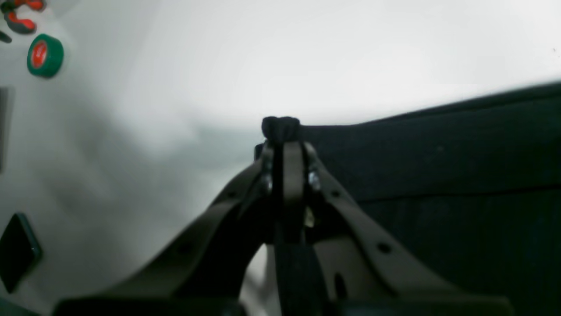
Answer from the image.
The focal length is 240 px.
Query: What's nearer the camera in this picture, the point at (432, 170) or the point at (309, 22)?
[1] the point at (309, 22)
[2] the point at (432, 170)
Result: [2]
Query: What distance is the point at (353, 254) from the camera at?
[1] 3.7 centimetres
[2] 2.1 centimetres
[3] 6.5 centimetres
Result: [3]
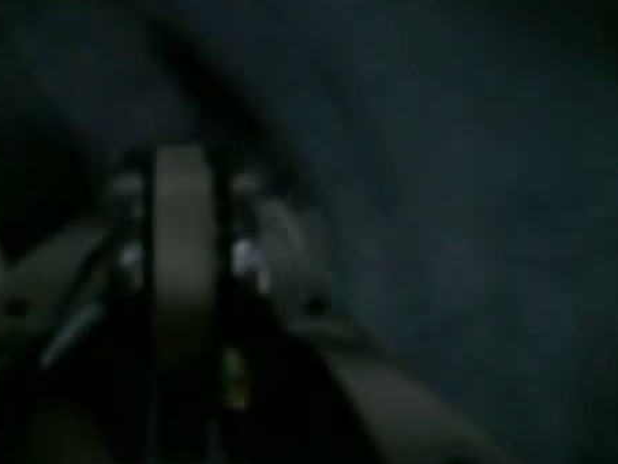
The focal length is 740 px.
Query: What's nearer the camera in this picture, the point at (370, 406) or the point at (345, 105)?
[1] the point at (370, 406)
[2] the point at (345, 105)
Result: [1]
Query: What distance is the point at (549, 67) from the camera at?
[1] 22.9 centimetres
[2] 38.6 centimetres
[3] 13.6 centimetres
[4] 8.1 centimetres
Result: [1]
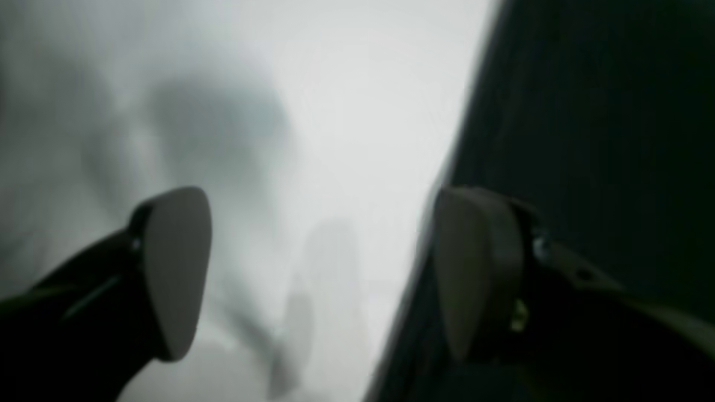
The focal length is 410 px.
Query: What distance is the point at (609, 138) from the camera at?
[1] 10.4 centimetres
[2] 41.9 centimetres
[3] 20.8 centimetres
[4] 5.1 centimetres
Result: [3]
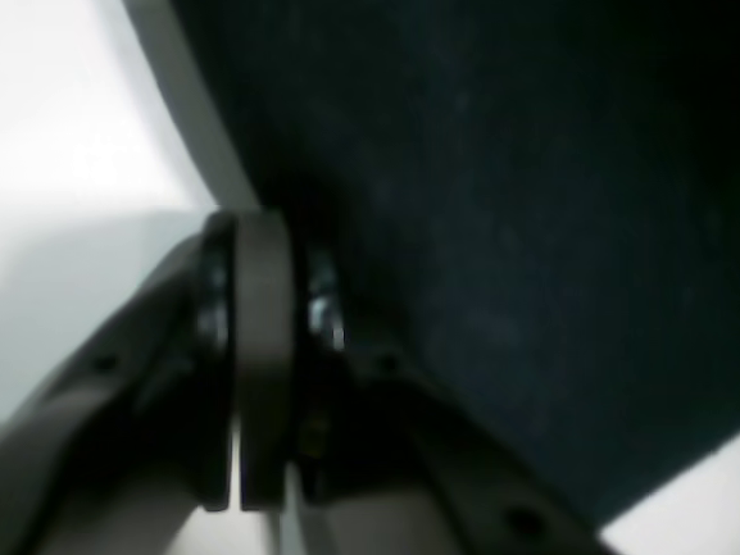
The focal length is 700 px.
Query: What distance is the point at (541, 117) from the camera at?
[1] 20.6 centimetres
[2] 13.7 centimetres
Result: [2]
